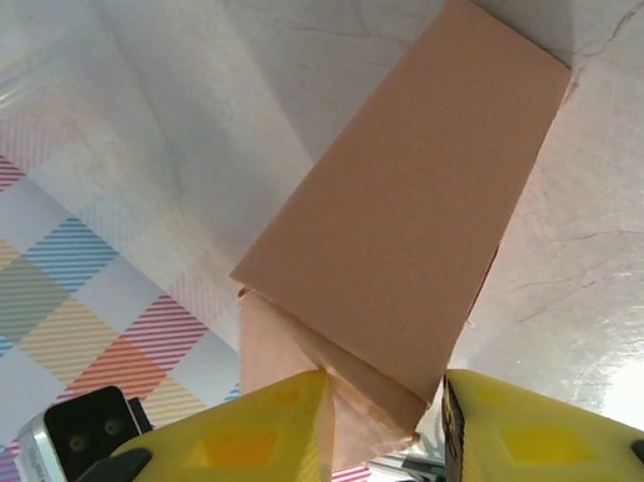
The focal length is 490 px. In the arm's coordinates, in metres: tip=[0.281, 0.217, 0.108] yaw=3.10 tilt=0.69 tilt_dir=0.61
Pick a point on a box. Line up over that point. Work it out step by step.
Box: pixel (412, 196)
Going straight down, the gripper lands at: (388, 394)
Gap right in the image ≈ -0.014 m (as if seen from straight overhead; perspective puts the point's pixel right of the landing spot)
Gap up in the image ≈ 0.018 m
Image right, in the arm's axes = (cos(yaw), sin(yaw)) = (cos(3.10), sin(3.10)) = (-0.999, 0.042)
Image up, in the arm's axes = (-sin(yaw), cos(yaw)) = (-0.042, -0.999)
Move = gap right · image right + gap up · image up = -0.014 · (-0.999, 0.042) + 0.018 · (-0.042, -0.999) = (0.013, -0.019) m
Goal = tip + move = (0.281, 0.217) + (0.013, -0.019) = (0.294, 0.198) m
Distance to move = √(0.013² + (-0.019)²) = 0.023 m
Lined up already (within 0.02 m)? 0.023 ≥ 0.02, so no
